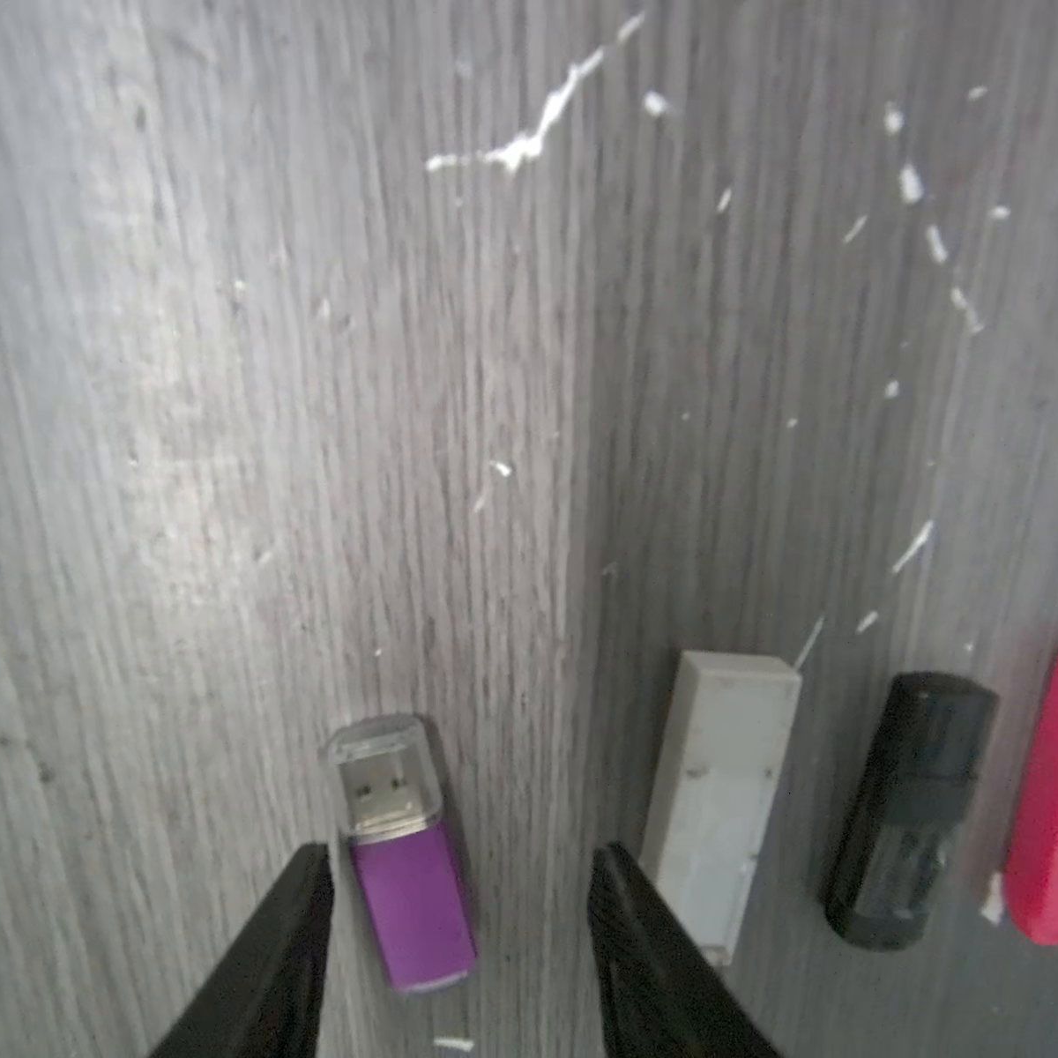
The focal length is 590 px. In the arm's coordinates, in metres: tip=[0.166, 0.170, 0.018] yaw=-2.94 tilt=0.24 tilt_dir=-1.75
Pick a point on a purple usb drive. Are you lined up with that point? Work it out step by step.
Purple usb drive: pixel (412, 904)
Spot straight below the gripper: (472, 828)
Error right in the image ~ -0.011 m
Error up in the image ~ -0.007 m
Image right, in the arm's axes = (cos(yaw), sin(yaw)) = (cos(-2.94), sin(-2.94)) = (-0.980, -0.200)
Image up, in the arm's axes = (-sin(yaw), cos(yaw)) = (0.200, -0.980)
Move = error right * image right + error up * image up = -0.011 * (-0.980, -0.200) + (-0.007) * (0.200, -0.980) = (0.009, 0.009) m
New position = tip + move = (0.166, 0.170) + (0.009, 0.009) = (0.175, 0.179) m
Length of the move = sqrt(0.009**2 + 0.009**2) = 0.013 m
Lined up (within 0.02 m)? 0.013 < 0.02, so yes
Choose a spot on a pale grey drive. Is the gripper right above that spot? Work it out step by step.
Pale grey drive: pixel (723, 798)
Spot straight below the gripper: (472, 828)
Error right in the image ~ 0.042 m
Error up in the image ~ 0.008 m
Image right, in the arm's axes = (cos(yaw), sin(yaw)) = (cos(-2.94), sin(-2.94)) = (-0.980, -0.200)
Image up, in the arm's axes = (-sin(yaw), cos(yaw)) = (0.200, -0.980)
Move = error right * image right + error up * image up = 0.042 * (-0.980, -0.200) + 0.008 * (0.200, -0.980) = (-0.040, -0.016) m
New position = tip + move = (0.166, 0.170) + (-0.040, -0.016) = (0.126, 0.154) m
Length of the move = sqrt((-0.040)**2 + (-0.016)**2) = 0.043 m
Lined up (within 0.02 m)? 0.043 >= 0.02, so no
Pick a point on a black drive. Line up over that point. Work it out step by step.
Black drive: pixel (908, 805)
Spot straight below the gripper: (472, 828)
Error right in the image ~ 0.076 m
Error up in the image ~ 0.006 m
Image right, in the arm's axes = (cos(yaw), sin(yaw)) = (cos(-2.94), sin(-2.94)) = (-0.980, -0.200)
Image up, in the arm's axes = (-sin(yaw), cos(yaw)) = (0.200, -0.980)
Move = error right * image right + error up * image up = 0.076 * (-0.980, -0.200) + 0.006 * (0.200, -0.980) = (-0.073, -0.021) m
New position = tip + move = (0.166, 0.170) + (-0.073, -0.021) = (0.093, 0.149) m
Length of the move = sqrt((-0.073)**2 + (-0.021)**2) = 0.076 m
Lined up before the move (within 0.02 m)? 0.076 >= 0.02, so no
